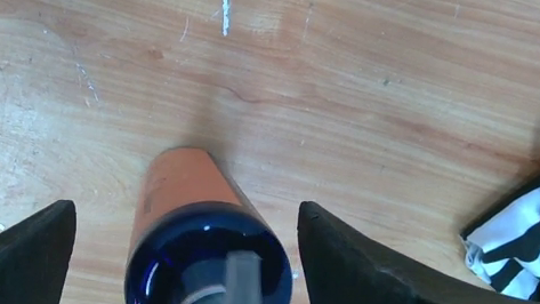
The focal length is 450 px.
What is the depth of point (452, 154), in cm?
28.5
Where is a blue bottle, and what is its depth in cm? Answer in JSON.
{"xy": [209, 272], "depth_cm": 12.9}
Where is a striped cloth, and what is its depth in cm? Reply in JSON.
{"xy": [518, 248], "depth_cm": 26.7}
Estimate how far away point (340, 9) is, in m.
0.264
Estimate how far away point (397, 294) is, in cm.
7.5
